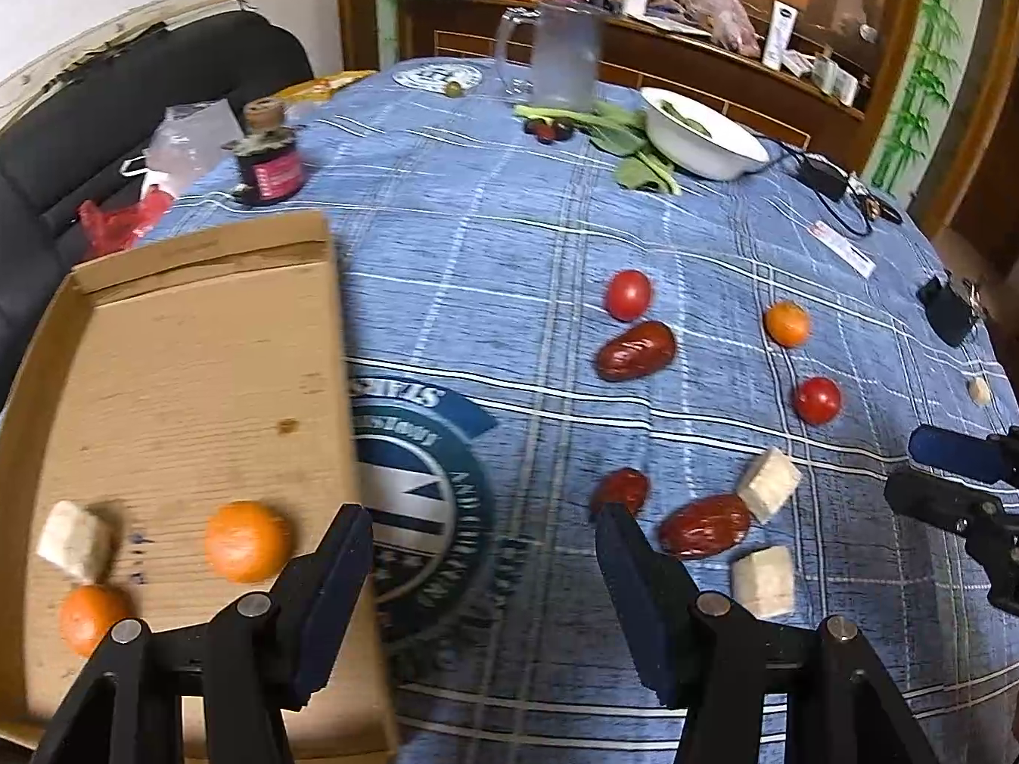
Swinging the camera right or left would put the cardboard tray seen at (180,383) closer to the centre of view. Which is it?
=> Left.
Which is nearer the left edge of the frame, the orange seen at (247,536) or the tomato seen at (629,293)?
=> The orange.
